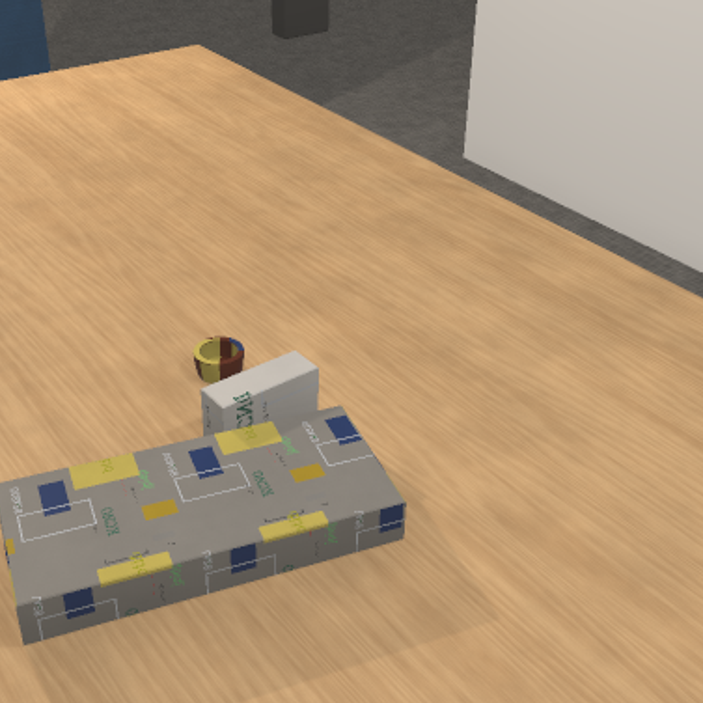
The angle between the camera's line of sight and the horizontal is 34°.
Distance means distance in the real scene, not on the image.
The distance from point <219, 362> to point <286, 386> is 7.3 centimeters.
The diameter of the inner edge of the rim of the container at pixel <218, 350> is 2.6 centimeters.
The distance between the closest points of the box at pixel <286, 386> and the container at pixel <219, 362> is 4.2 centimeters.
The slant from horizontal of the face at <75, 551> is 0°.
